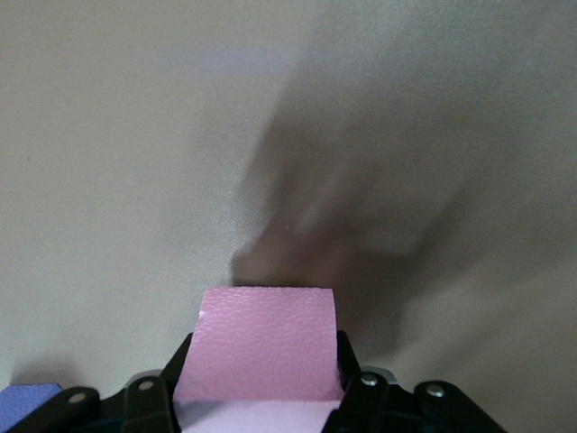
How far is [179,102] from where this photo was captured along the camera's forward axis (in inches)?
5.58

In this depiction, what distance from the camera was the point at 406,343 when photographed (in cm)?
16.8

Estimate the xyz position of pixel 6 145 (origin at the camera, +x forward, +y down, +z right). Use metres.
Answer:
(0.174, -0.036, -0.143)

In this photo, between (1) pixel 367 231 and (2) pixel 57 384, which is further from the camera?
(2) pixel 57 384

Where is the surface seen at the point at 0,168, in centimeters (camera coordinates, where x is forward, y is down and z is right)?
(18.1, -2.6, -15.2)

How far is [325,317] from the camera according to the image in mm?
142

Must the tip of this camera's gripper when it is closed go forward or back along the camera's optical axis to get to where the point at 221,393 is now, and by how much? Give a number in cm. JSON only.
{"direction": "back", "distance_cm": 5.1}

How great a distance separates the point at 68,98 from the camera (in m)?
0.153

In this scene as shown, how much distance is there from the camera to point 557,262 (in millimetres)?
133

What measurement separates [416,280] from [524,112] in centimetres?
7.6

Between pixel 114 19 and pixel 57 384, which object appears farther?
pixel 57 384

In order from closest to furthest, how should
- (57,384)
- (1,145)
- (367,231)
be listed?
(367,231) < (1,145) < (57,384)

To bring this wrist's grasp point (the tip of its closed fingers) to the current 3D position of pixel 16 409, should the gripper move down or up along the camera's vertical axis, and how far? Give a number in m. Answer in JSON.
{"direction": "down", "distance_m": 0.089}

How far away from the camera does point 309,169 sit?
0.141 metres

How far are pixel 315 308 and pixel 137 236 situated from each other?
100mm

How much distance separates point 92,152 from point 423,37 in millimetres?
148

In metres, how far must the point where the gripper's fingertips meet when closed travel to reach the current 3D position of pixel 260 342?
0.034

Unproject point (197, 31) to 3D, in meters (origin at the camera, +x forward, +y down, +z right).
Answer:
(0.128, -0.069, -0.034)

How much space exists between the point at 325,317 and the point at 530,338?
9.1 centimetres

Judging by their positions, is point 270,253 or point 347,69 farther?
point 270,253

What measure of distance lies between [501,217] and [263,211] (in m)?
0.095

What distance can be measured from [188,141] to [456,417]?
135 mm

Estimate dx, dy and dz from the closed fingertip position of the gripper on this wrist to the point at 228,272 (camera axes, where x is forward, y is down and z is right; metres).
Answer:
(0.012, -0.032, -0.020)

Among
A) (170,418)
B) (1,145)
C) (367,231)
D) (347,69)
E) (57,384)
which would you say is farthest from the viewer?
(57,384)

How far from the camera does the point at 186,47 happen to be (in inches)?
5.17

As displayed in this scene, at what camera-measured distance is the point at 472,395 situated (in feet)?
0.565

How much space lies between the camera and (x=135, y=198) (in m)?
0.169
